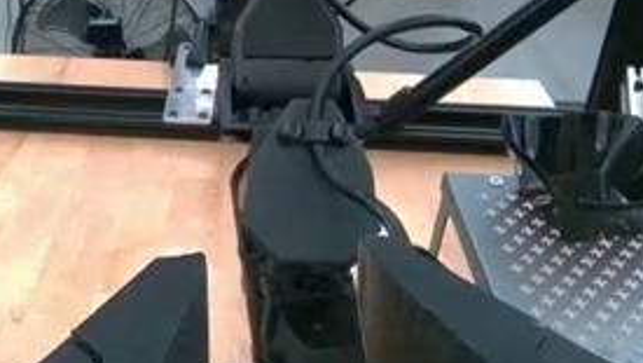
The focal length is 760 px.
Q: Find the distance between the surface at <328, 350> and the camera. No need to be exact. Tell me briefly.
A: The depth of the surface at <328, 350> is 35 cm.
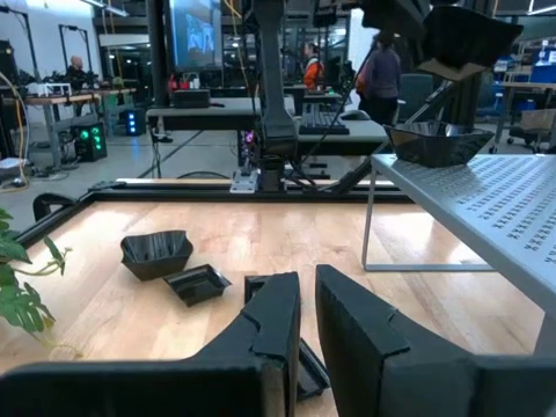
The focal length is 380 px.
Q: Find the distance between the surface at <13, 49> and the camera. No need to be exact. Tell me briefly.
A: The depth of the surface at <13, 49> is 402 cm.
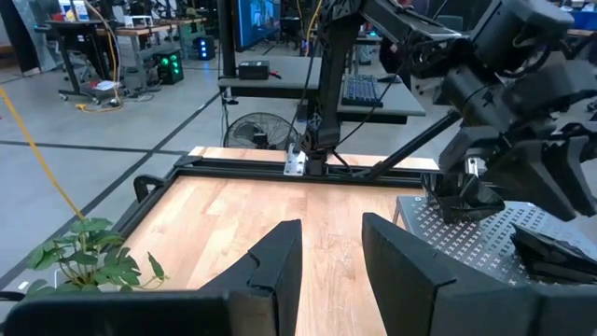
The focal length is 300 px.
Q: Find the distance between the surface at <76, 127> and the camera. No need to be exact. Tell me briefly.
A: The depth of the surface at <76, 127> is 320 cm.
